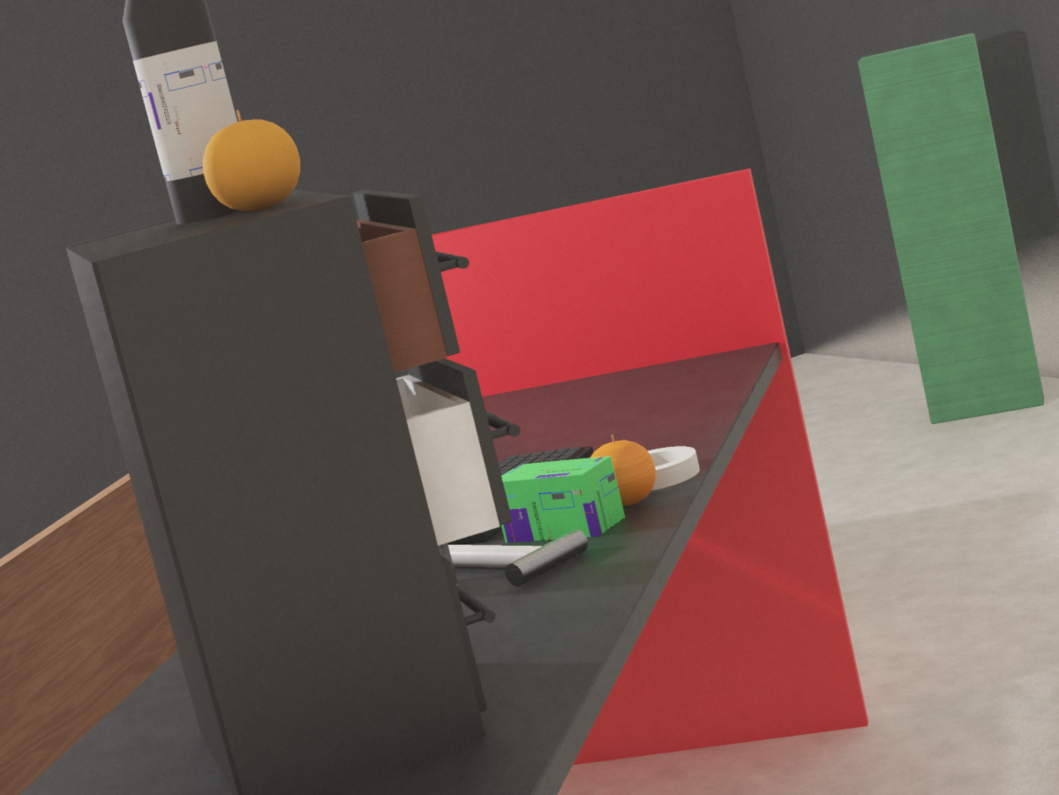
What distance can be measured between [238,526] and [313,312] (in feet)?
0.621

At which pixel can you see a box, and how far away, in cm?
(561, 499), 241.7 cm

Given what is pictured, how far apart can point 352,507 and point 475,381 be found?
154 mm

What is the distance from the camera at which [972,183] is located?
507.3cm

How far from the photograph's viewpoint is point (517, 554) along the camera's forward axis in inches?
91.98

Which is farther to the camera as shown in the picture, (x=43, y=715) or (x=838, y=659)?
(x=838, y=659)

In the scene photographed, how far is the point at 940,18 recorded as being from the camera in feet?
17.728

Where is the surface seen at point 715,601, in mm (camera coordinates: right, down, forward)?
(302, 331, 3418)

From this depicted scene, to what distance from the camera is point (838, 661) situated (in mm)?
3394

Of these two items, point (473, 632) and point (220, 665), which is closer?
point (220, 665)

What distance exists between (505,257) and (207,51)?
151.5 cm

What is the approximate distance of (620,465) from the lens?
2475 millimetres

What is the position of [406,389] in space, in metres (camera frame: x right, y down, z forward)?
(-0.119, -0.007, 2.032)

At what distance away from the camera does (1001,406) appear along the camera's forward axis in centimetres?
518.6

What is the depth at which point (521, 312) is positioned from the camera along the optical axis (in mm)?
3376

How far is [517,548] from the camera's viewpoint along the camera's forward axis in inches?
92.25

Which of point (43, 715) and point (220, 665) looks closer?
point (220, 665)

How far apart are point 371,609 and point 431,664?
74 millimetres
